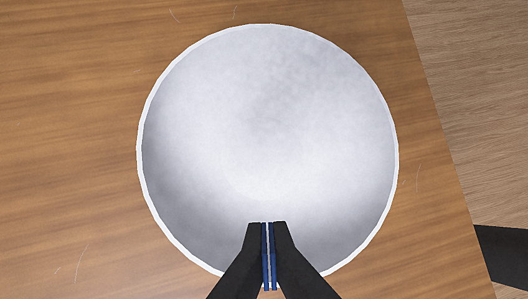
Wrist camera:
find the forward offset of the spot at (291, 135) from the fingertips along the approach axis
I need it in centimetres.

12.5 centimetres

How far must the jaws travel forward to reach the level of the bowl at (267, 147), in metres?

0.118 metres

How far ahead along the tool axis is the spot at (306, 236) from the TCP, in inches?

3.1 inches

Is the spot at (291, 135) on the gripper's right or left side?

Right

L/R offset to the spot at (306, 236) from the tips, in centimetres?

Right by 3.1 centimetres

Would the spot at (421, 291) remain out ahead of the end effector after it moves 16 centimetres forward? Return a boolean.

False

